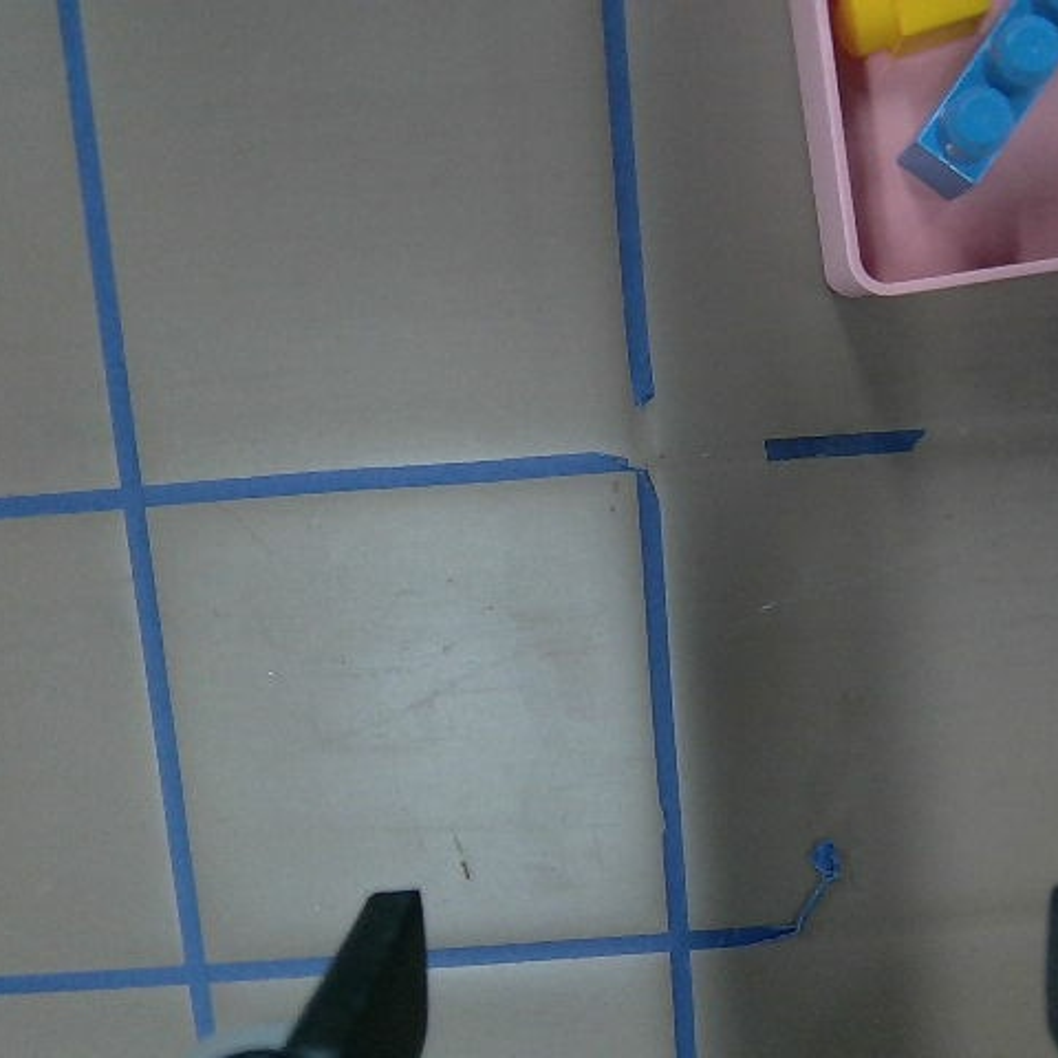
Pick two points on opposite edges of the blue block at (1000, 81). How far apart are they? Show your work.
True size ≈ 3.1 cm
Opposite edges: (969, 59), (1032, 104)
Size in pixels = √((1032 - 969)² + (104 - 59)²) = 77 px
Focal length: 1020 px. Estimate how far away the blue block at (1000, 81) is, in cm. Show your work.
Distance from the camera = focal length × true size / size in pixels = 1020 × 3.1 / 77 = 41.1 cm
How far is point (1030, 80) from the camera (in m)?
0.40
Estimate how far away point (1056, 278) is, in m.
0.46
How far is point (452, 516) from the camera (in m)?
0.48
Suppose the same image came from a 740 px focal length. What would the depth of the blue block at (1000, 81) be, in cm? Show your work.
Distance from the camera = focal length × true size / size in pixels = 740 × 3.1 / 77 = 29.8 cm
